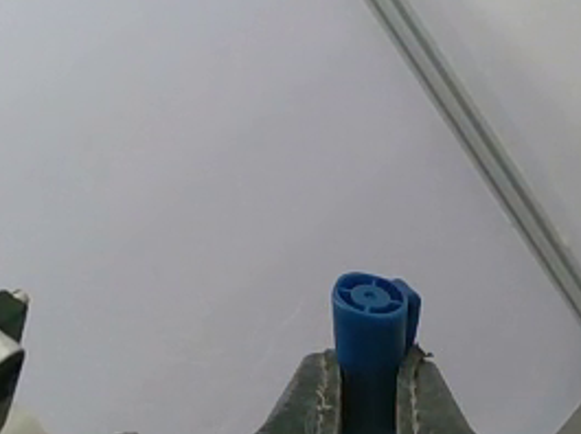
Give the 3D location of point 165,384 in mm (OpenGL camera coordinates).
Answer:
(-119, -162, -839)

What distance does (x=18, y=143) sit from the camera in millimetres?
815

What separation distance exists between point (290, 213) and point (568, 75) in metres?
0.315

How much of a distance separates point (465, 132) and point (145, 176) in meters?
0.371

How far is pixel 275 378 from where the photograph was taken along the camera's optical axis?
0.880m

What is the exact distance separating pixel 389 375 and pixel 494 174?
0.892 meters

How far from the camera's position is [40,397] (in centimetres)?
79.6

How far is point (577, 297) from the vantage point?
3.353 ft

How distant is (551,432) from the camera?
999 millimetres

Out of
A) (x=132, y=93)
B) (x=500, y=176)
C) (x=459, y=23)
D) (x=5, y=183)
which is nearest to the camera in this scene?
(x=5, y=183)

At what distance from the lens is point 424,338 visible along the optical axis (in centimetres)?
94.9

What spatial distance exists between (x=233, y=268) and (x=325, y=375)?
751 millimetres

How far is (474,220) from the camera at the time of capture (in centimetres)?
99.3

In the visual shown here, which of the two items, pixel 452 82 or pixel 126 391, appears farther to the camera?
pixel 452 82

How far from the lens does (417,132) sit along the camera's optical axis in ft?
3.204

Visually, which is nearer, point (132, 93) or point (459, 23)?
point (132, 93)

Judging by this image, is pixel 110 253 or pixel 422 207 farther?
pixel 422 207

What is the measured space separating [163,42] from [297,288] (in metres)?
0.280

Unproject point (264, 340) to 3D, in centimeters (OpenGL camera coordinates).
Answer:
(-2.5, -12.7, -88.0)

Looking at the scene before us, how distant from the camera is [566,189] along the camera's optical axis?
0.951 metres

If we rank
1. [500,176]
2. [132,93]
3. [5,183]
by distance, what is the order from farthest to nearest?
[500,176]
[132,93]
[5,183]

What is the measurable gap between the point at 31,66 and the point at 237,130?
20.3 centimetres

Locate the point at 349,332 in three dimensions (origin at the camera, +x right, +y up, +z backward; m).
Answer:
(0.009, -0.018, -0.135)
